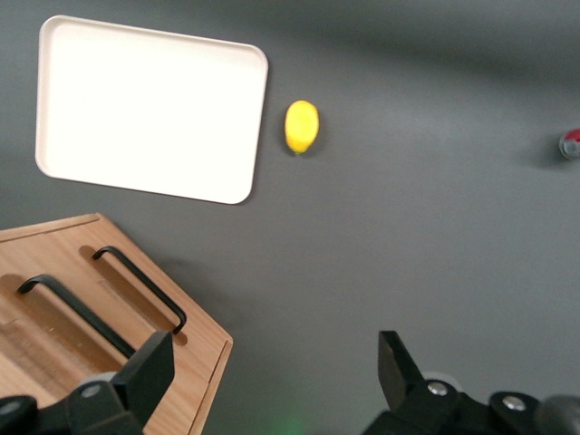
| lateral correction for the handle at (111, 249) (inches) | left 10 |
| fingertip advance needed to reach the handle at (111, 249) (inches) | 14 |
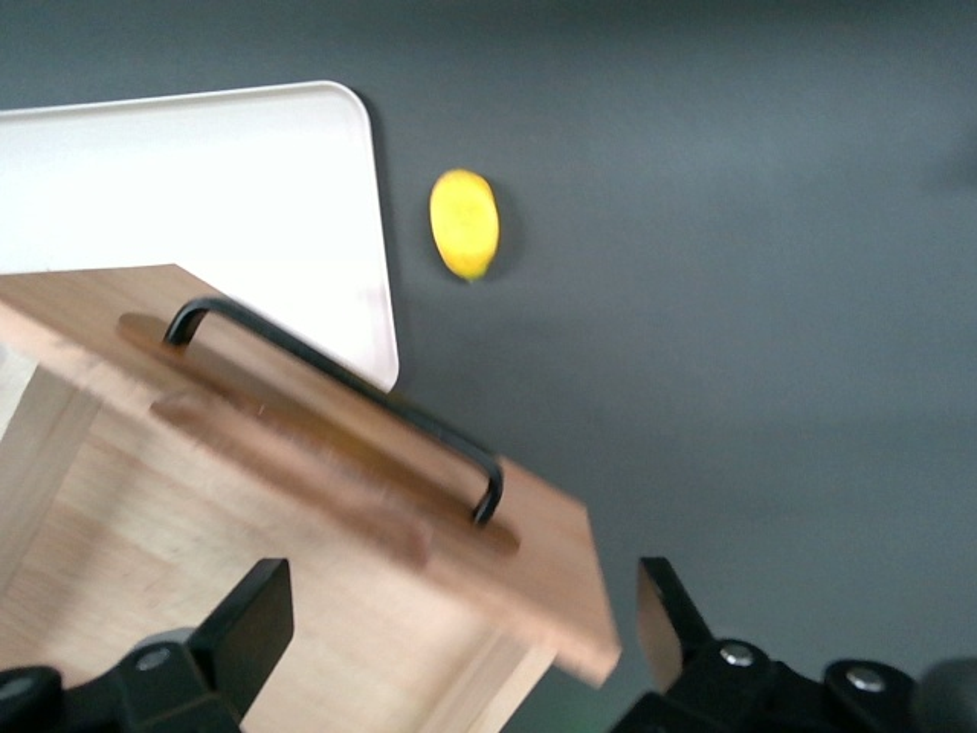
| lateral correction for the handle at (185, 324) (inches) | left 4 |
| fingertip advance needed to reach the lemon (inches) | 13 |
